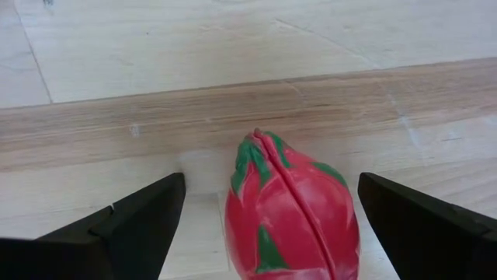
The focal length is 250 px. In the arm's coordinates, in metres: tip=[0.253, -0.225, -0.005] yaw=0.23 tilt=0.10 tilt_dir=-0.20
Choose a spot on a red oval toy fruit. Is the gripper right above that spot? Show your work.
Red oval toy fruit: pixel (292, 229)
Spot straight below the gripper: (273, 186)
Error right in the image: about -0.002 m
Error up in the image: about 0.009 m (measured parallel to the ground, though from here the point appears below the landing spot)
Image right, in the arm's axes = (cos(yaw), sin(yaw)) = (cos(0.23), sin(0.23)) = (0.974, 0.228)
Image up, in the arm's axes = (-sin(yaw), cos(yaw)) = (-0.228, 0.974)
Move = error right * image right + error up * image up = -0.002 * (0.974, 0.228) + 0.009 * (-0.228, 0.974) = (-0.004, 0.008) m
New position = tip + move = (0.253, -0.225) + (-0.004, 0.008) = (0.249, -0.217) m
Distance to move = sqrt((-0.004)^2 + 0.008^2) = 0.009 m
Lined up (within 0.02 m)? 0.009 < 0.02, so yes
